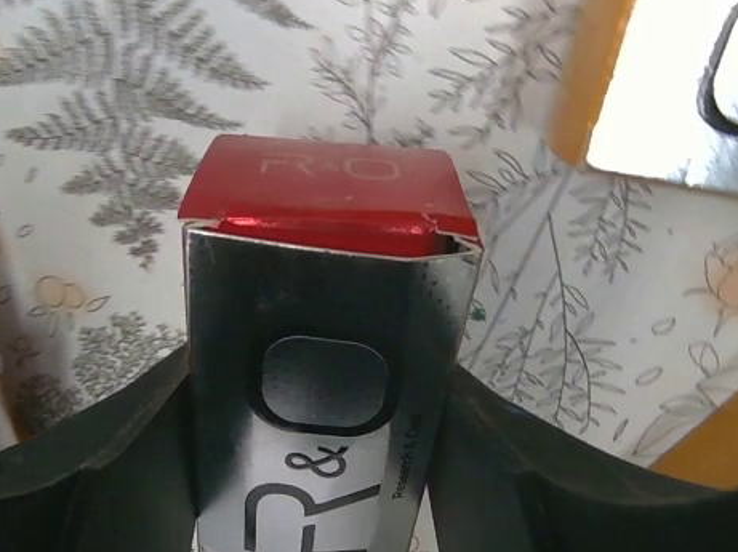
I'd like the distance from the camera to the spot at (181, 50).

15.6cm

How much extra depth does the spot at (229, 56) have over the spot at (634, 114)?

4.2cm

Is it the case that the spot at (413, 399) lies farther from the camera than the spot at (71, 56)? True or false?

False

